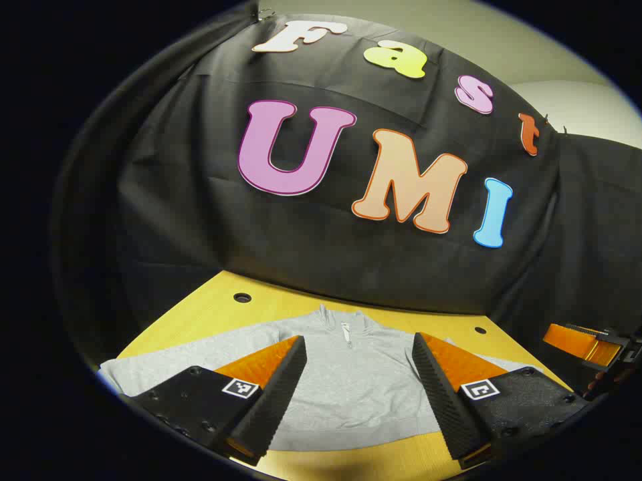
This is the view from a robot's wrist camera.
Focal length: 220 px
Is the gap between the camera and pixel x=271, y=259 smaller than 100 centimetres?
Yep
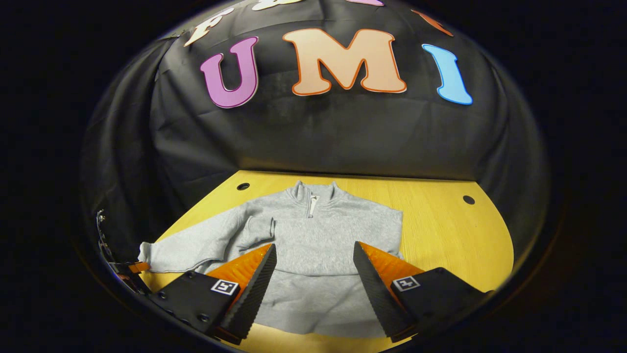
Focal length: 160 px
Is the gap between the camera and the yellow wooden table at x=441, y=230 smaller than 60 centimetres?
Yep
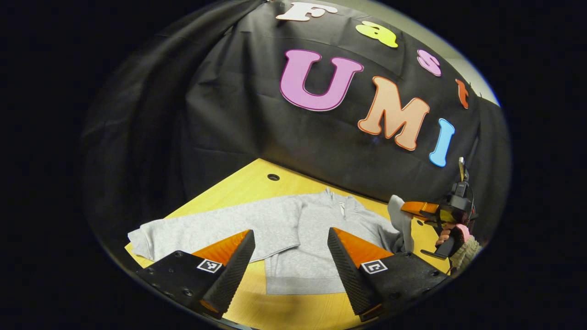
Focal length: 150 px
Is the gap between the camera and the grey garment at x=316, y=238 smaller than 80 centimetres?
Yep
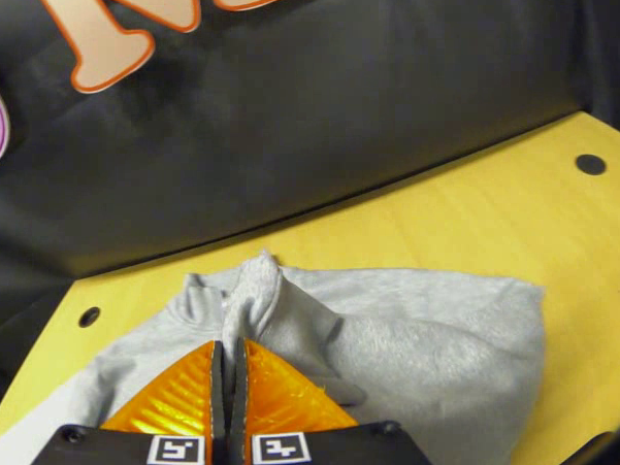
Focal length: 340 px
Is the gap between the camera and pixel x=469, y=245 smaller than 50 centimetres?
Yep
